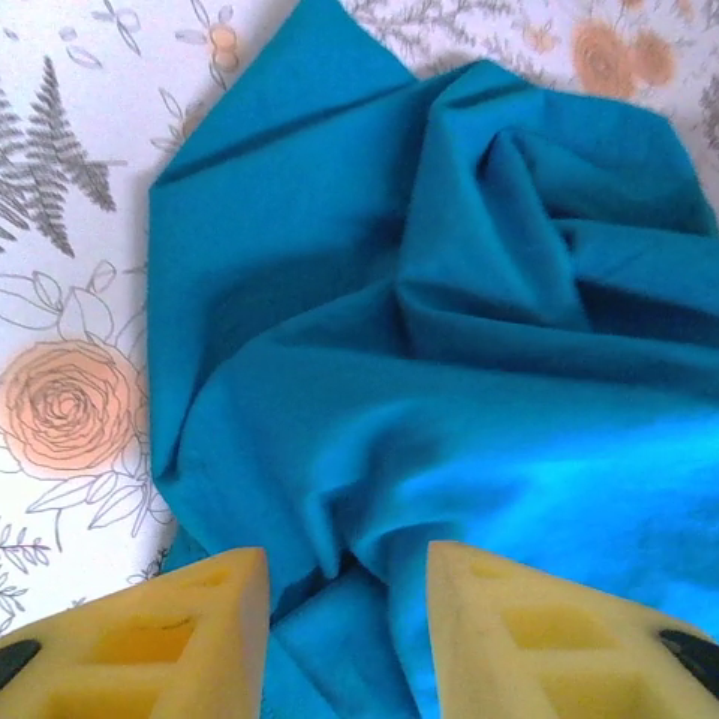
Is the cloth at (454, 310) within 5 centimetres of the gripper's line of approach? Return a boolean.

true

What's the depth to the cloth?

about 18.7 centimetres

